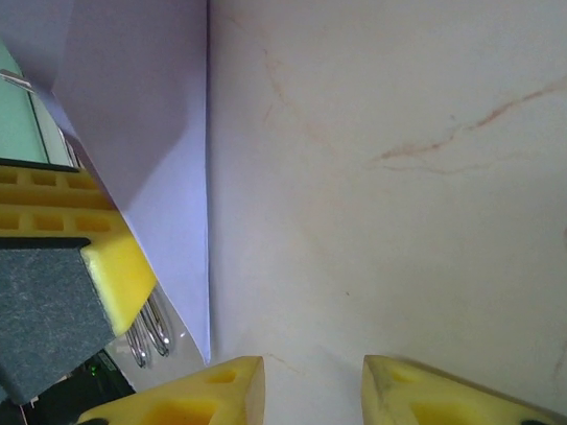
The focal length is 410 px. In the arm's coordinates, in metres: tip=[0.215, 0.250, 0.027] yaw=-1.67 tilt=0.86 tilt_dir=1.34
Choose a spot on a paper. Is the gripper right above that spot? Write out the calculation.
Paper: at (109, 51)
Going straight down, the gripper lands at: (363, 347)
Gap right in the picture ≈ -0.061 m
Gap up in the picture ≈ 0.070 m
Picture right, in the arm's axes = (cos(yaw), sin(yaw)) = (cos(-1.67), sin(-1.67)) = (-0.099, -0.995)
Picture up, in the arm's axes = (-sin(yaw), cos(yaw)) = (0.995, -0.099)
Move = gap right · picture right + gap up · picture up = -0.061 · (-0.099, -0.995) + 0.070 · (0.995, -0.099) = (0.076, 0.054) m
Goal = tip + move = (0.215, 0.250) + (0.076, 0.054) = (0.291, 0.304) m
Distance to move = √(0.076² + 0.054²) = 0.093 m
Lined up (within 0.02 m)? 0.093 ≥ 0.02, so no
